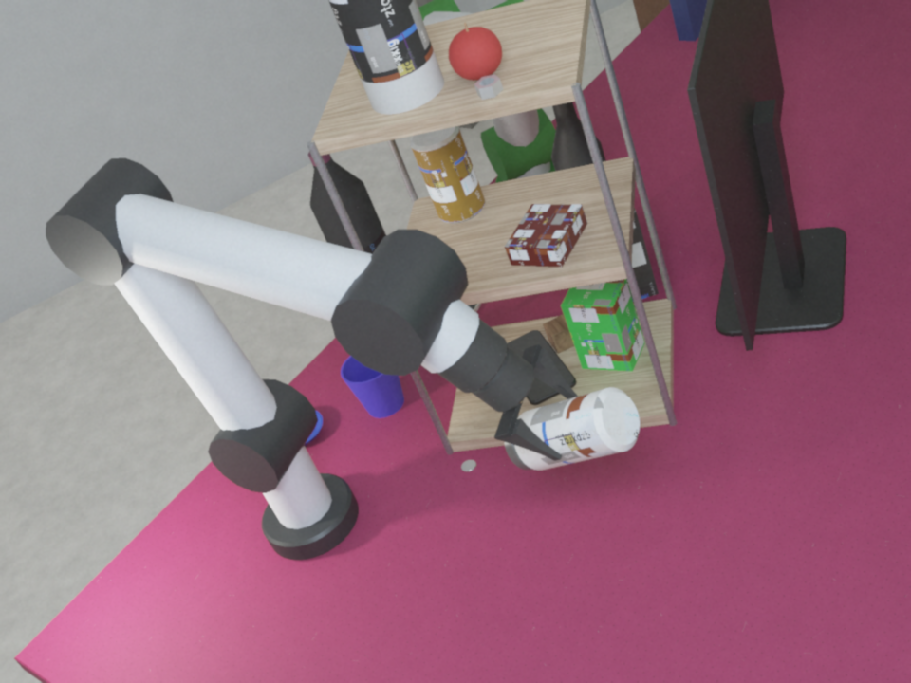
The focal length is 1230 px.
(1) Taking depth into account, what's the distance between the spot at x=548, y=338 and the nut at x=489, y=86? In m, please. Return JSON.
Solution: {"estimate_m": 0.52}
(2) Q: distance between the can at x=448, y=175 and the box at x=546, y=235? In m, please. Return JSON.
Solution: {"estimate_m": 0.17}
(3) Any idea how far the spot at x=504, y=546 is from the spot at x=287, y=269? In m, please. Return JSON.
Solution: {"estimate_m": 0.50}
